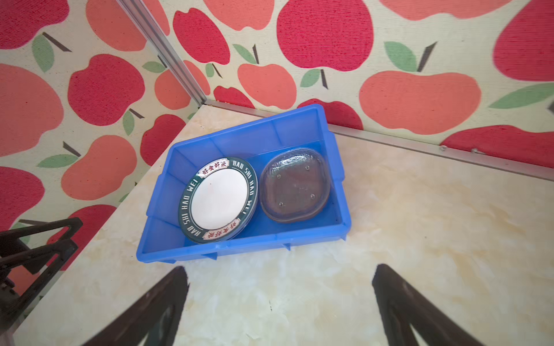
(1) How far across, left or right, is the blue bin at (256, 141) from the jaws?
Solution: Approximately 4.9 cm to the left.
(2) Still short of the blue bin after the jaws advance 46 cm straight ahead? (yes/no)
Solution: no
